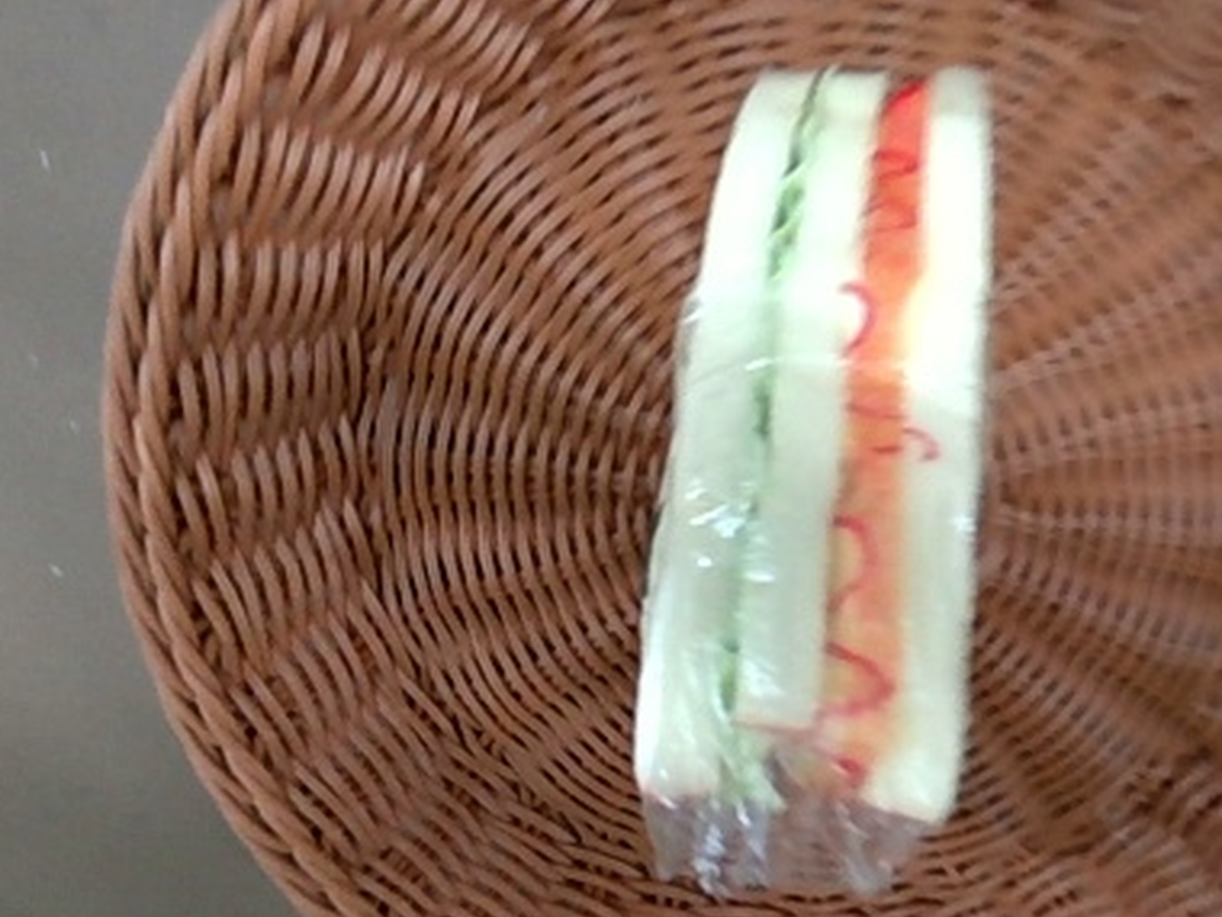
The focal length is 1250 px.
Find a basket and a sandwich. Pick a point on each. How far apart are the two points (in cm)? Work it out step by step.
Basket: at (390, 461), depth ~ 29.2 cm
Sandwich: at (821, 493), depth ~ 19.8 cm
Difference across the image ~ 9.9 cm
Depth difference = 29.2 - 19.8 = 9.4 cm
Total distance = sqrt(difference across the image**2 + depth difference**2) = sqrt(9.9**2 + 9.4**2) = 13.7 cm
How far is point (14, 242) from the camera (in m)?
0.293
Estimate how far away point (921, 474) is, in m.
0.201
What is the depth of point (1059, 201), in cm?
26.6
